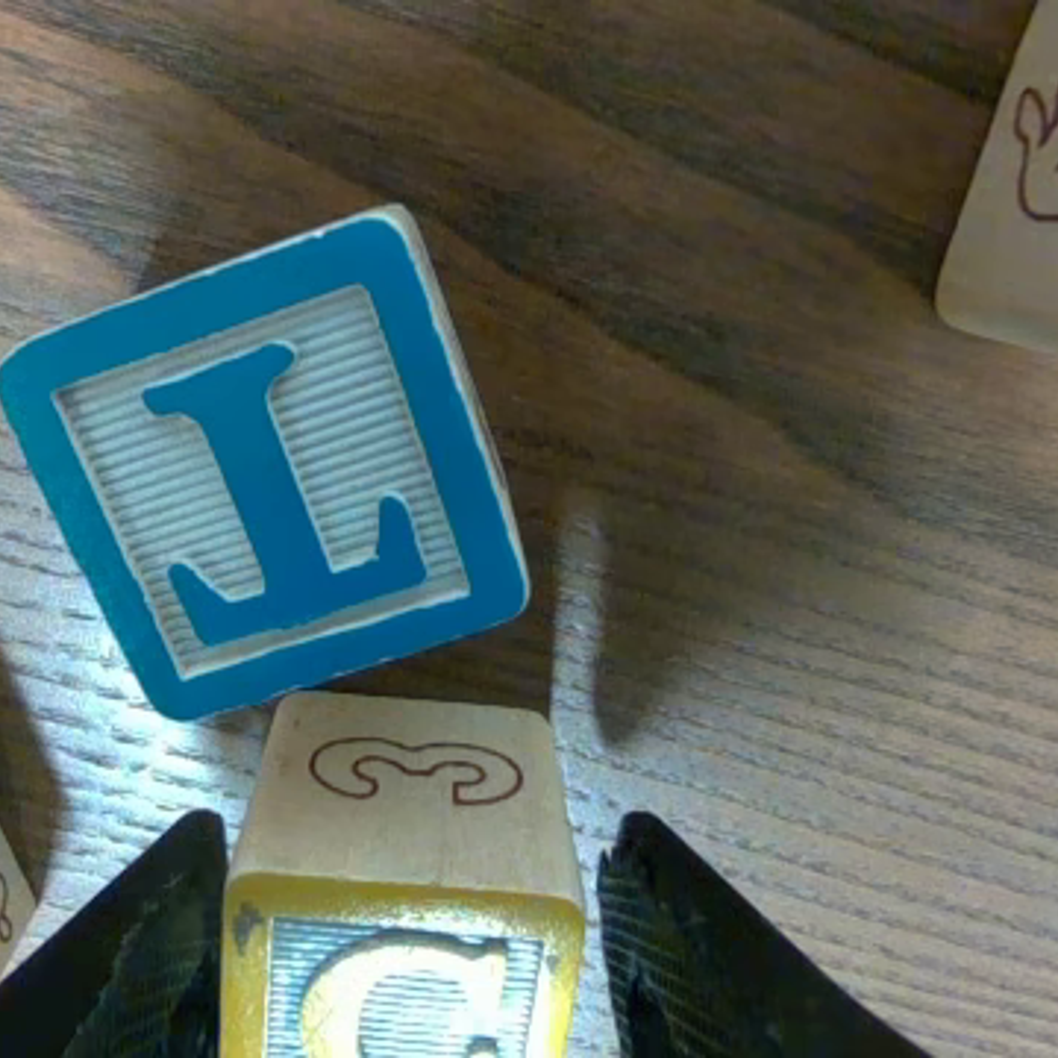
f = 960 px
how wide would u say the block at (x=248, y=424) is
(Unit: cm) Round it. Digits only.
3

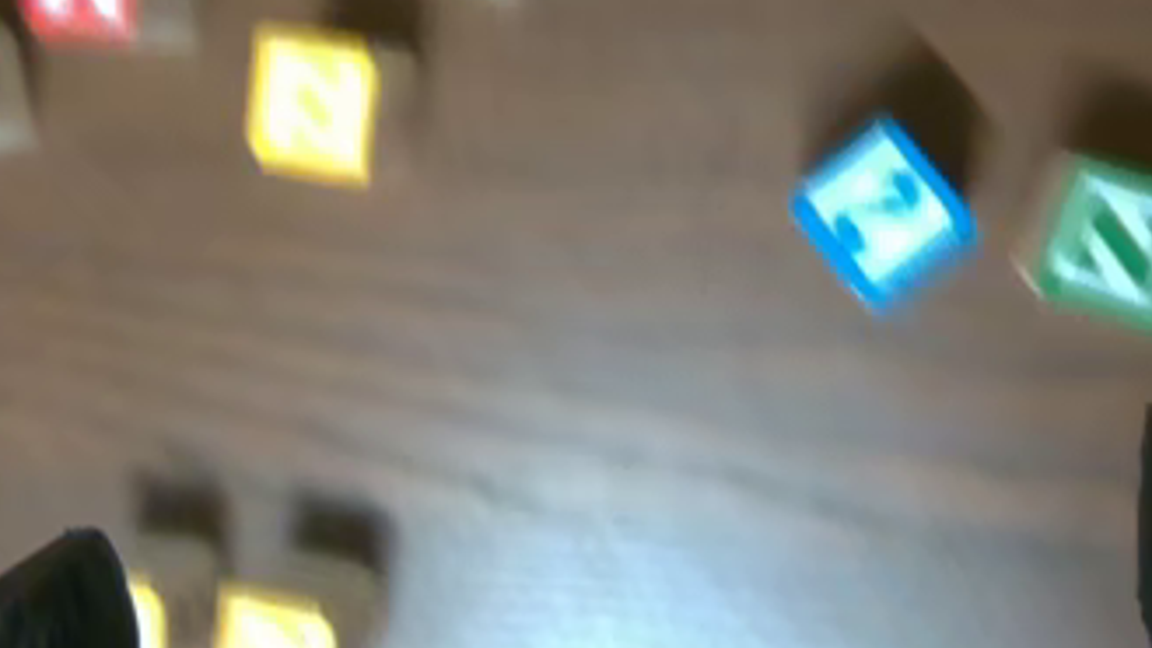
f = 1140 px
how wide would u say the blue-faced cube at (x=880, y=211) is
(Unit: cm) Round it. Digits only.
3

